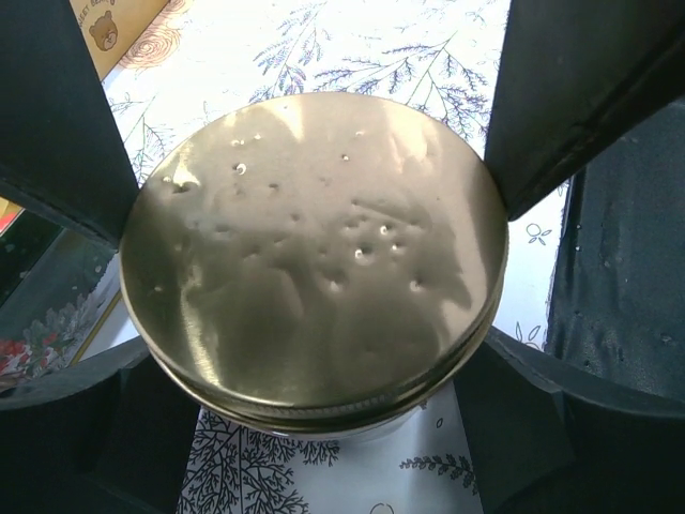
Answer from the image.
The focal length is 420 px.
**Moving forward 40 cm along where it's aimed, does the hand stay short of the cardboard box at (112, 24)? Write 1 for yes and 0 for no.**
0

**Sideways move to line up with the gold lid at (315, 245), please. Use cm.**
left 0.2

